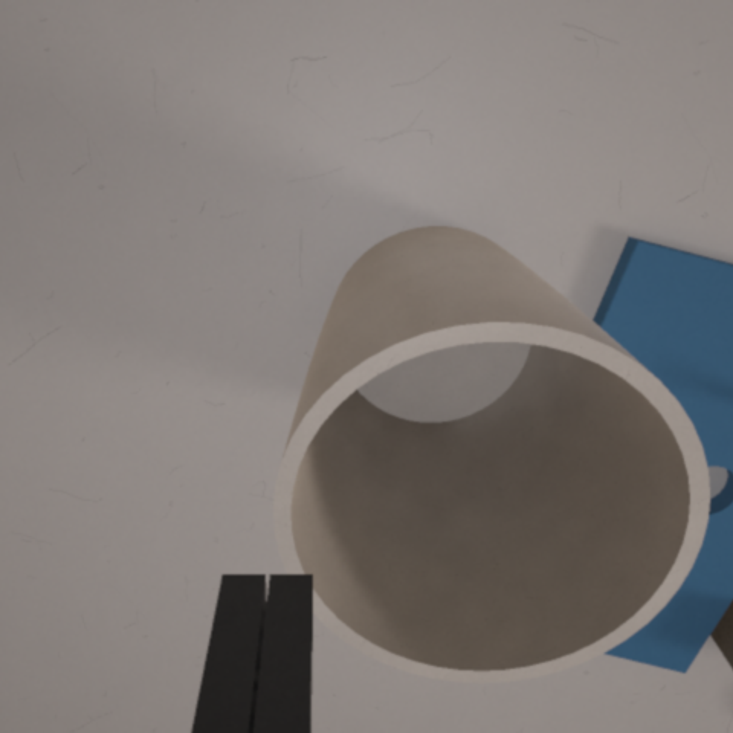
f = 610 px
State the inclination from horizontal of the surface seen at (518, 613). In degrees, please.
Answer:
90
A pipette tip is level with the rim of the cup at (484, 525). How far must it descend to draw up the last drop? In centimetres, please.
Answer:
13.3
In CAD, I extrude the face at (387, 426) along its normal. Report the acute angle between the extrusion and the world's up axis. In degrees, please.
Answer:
88
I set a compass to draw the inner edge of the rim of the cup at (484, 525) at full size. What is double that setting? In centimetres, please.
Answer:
8.8
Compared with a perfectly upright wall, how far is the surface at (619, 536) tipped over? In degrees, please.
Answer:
0
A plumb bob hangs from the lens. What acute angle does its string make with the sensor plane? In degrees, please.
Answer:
68
